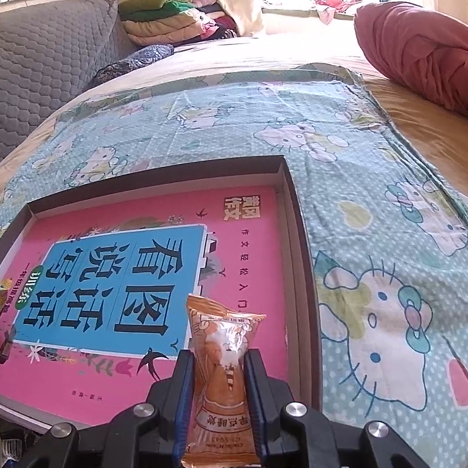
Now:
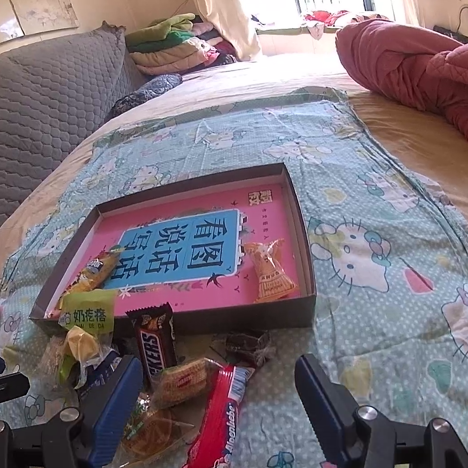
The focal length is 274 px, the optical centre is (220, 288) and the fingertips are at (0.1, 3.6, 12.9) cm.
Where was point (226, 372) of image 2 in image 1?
out of view
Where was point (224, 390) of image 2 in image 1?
out of view
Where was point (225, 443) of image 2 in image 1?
out of view
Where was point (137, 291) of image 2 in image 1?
[47, 356]
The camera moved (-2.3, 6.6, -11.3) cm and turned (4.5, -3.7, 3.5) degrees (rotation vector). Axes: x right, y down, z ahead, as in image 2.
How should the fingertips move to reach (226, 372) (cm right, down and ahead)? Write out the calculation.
Match in image 1: out of view, so can't triangulate
Depth ~ 18.3 cm
Right of the camera ~ 0.4 cm
Down from the camera ~ 5.8 cm
Offset = (right, down, depth) - fingertips = (0.4, 5.8, 18.3) - (0.1, 3.6, 12.9) = (0.3, 2.2, 5.4) cm
Between the fingers? no
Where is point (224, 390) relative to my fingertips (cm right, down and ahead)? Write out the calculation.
Match in image 1: out of view, so can't triangulate
Depth ~ 17.2 cm
Right of the camera ~ 0.3 cm
Down from the camera ~ 6.8 cm
Offset = (right, down, depth) - fingertips = (0.3, 6.8, 17.2) - (0.1, 3.6, 12.9) = (0.2, 3.2, 4.3) cm
Between the fingers? no
